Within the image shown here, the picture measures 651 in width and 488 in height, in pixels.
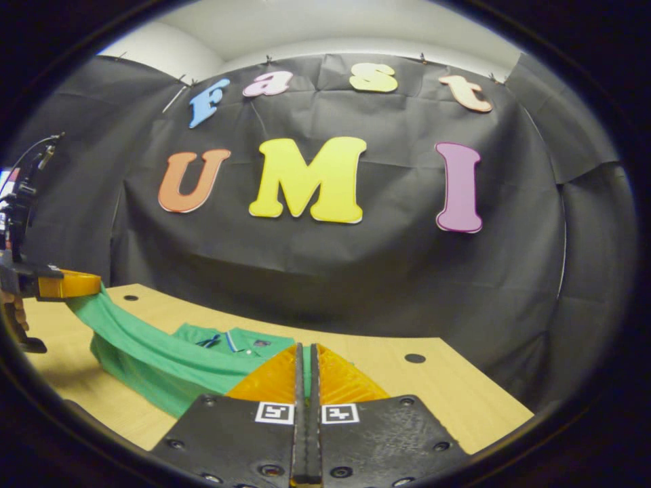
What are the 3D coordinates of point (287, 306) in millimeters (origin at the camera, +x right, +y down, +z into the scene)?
(-113, 211, 618)

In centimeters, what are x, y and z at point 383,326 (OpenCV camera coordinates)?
(17.8, 27.9, 59.4)

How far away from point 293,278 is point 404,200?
401 mm

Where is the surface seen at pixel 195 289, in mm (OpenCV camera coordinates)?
(-464, 185, 661)

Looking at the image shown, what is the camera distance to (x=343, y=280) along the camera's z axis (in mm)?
591

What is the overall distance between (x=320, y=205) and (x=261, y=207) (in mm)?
180

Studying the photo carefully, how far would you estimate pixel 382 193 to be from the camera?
0.59m

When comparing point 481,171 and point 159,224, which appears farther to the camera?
point 159,224

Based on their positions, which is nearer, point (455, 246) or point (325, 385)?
point (325, 385)

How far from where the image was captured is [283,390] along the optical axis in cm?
7.7

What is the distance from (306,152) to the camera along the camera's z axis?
0.63 m

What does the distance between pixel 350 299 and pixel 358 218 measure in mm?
261

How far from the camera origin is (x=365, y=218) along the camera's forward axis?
59.0 centimetres

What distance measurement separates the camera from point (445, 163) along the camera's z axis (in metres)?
0.54

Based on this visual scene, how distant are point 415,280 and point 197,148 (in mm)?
969

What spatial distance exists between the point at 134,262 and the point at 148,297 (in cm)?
27.4

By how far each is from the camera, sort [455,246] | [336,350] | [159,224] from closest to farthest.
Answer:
[336,350]
[455,246]
[159,224]

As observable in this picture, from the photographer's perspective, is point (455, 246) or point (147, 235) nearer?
point (455, 246)

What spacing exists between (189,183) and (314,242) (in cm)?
54.9

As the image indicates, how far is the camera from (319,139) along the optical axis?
0.63 meters

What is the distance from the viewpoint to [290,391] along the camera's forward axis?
0.08m

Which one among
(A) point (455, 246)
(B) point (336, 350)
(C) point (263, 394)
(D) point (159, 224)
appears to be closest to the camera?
(C) point (263, 394)

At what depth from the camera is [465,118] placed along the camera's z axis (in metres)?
0.55
